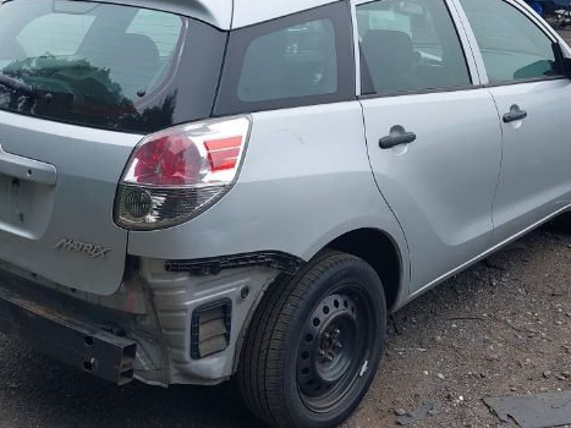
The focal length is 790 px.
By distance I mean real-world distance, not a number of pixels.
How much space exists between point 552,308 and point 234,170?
2.36 meters

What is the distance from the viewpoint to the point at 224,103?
270 cm

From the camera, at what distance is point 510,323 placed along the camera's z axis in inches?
161

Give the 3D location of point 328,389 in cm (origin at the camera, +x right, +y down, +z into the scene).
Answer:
(17, 70, 321)

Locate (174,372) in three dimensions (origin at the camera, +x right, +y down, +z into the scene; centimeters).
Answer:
(-37, 53, 273)

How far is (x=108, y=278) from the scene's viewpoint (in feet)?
8.79

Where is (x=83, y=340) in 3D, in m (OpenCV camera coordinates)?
(-0.67, 0.42, 2.73)

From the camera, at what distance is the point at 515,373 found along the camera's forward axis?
362 cm

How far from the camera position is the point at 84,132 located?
2.69m

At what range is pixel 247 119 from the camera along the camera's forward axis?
272 cm

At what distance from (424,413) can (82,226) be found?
5.32 feet

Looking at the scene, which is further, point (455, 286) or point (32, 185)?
point (455, 286)

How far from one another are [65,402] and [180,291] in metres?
1.10

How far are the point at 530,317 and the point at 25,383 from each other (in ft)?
8.13

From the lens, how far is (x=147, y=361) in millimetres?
2732

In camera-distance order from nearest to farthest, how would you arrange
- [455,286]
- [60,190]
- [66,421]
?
[60,190] < [66,421] < [455,286]

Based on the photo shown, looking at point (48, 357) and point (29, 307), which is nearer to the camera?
point (29, 307)

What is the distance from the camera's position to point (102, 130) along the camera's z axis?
8.78 ft

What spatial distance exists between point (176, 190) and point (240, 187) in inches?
8.3

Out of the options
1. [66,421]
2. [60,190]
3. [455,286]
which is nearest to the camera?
[60,190]

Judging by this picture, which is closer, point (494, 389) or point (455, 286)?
point (494, 389)

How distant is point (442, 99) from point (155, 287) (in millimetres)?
1605

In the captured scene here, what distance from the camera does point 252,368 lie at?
285 cm
